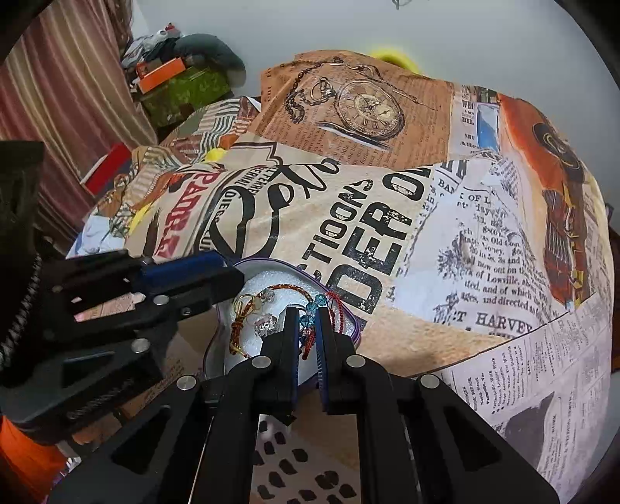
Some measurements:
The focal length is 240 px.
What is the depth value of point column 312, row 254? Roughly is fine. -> ~197 mm.
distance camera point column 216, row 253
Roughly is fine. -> ~144 mm.
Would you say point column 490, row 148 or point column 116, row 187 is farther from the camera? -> Point column 116, row 187.
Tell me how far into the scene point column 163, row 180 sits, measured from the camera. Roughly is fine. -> ~616 mm.
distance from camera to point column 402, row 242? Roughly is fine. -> ~182 mm.
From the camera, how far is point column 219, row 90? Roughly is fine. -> ~1231 mm.
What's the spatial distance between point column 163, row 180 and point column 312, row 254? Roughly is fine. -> ~642 mm.
